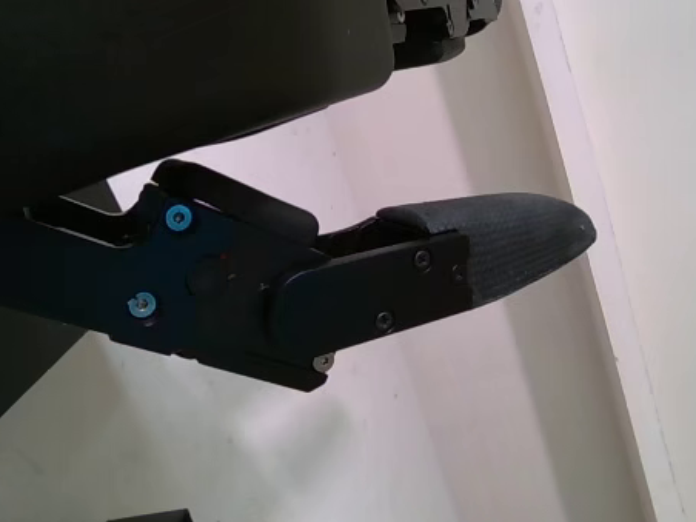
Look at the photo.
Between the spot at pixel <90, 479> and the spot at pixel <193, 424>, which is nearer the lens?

The spot at pixel <90, 479>.

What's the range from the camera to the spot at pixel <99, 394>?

240 millimeters.

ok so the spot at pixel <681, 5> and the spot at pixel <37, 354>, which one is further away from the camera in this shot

The spot at pixel <681, 5>.

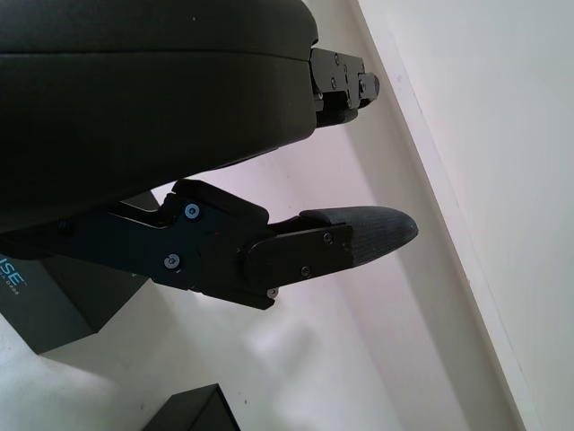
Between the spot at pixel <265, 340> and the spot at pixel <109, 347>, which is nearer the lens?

The spot at pixel <109, 347>.

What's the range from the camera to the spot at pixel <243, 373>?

293 millimeters.

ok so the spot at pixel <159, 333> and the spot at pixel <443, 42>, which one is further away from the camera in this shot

The spot at pixel <443, 42>.

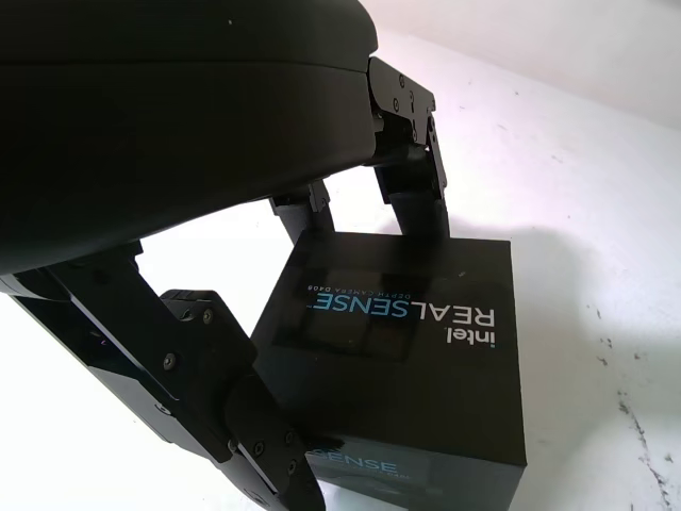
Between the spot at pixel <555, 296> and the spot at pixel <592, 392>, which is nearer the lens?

The spot at pixel <592, 392>.

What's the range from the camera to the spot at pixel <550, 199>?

393 millimeters.

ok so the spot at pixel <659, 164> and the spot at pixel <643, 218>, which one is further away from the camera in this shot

The spot at pixel <659, 164>.

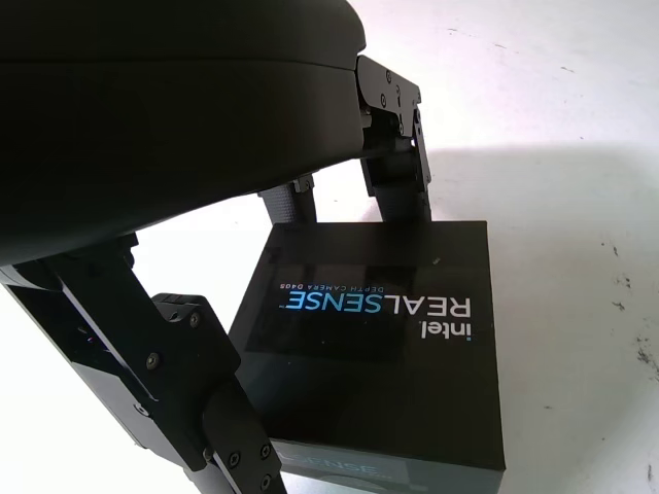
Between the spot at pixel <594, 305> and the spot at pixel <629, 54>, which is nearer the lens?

The spot at pixel <594, 305>.

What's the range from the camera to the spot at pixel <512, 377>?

213 millimeters.

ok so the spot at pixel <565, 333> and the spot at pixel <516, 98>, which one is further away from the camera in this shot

The spot at pixel <516, 98>.

